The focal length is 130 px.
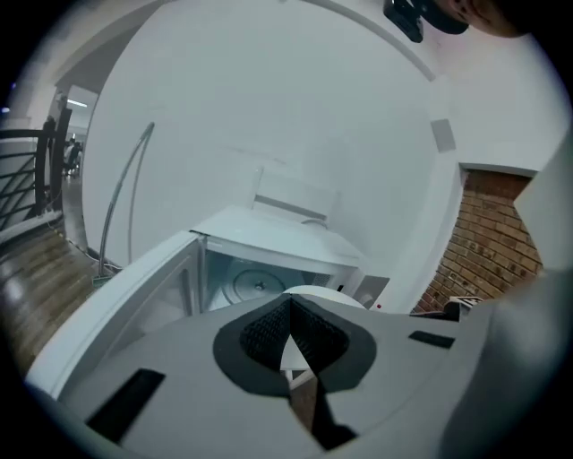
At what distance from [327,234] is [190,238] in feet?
1.380

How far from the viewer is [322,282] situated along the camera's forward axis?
0.321m

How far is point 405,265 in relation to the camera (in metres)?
0.728

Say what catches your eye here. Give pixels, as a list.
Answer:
- glass turntable (254, 285)

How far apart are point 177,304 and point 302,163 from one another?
0.565m

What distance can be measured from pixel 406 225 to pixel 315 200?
634 mm

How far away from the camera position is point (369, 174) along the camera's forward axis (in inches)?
21.82

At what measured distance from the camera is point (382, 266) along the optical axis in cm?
71.8

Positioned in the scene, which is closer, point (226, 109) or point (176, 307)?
point (176, 307)

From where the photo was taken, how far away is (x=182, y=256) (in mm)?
157

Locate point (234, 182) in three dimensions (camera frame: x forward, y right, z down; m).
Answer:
(0.495, -0.212, -0.178)

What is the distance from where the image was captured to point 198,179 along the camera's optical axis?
0.470 metres

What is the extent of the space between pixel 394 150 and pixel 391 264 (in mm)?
671

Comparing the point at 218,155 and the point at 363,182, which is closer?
the point at 218,155

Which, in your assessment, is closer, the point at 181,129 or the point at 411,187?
the point at 181,129

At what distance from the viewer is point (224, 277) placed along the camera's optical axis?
0.389 metres

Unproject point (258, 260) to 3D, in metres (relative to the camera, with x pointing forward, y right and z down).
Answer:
(0.242, -0.055, 0.060)

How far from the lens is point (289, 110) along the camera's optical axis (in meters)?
0.442
